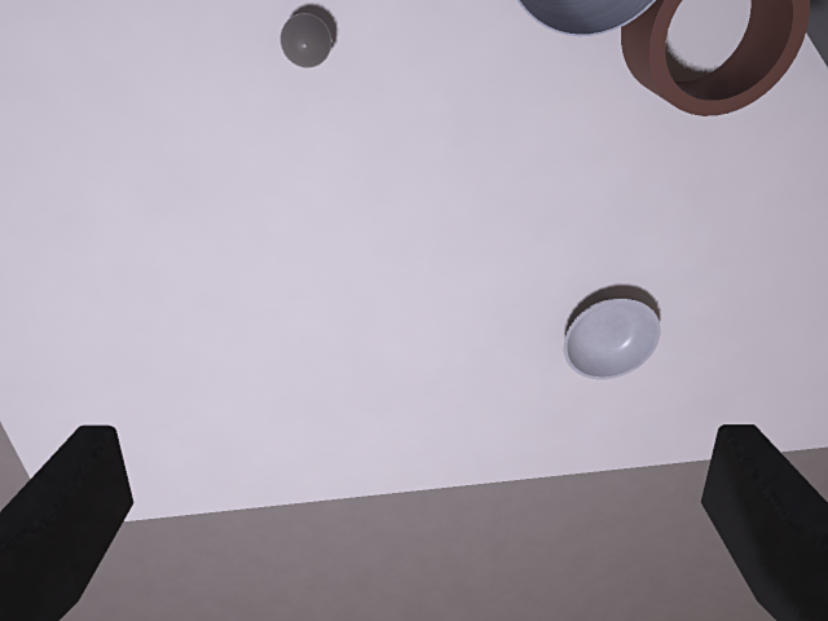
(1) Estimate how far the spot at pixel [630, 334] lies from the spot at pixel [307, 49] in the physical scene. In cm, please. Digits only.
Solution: 34
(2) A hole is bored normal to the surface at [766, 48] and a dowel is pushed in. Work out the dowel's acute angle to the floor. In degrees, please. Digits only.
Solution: 0
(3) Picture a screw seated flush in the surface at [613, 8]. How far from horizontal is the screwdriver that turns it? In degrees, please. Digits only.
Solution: 13
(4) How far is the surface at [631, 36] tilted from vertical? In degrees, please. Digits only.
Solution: 0
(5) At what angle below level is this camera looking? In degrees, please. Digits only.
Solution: 57
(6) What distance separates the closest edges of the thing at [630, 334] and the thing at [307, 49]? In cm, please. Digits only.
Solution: 27
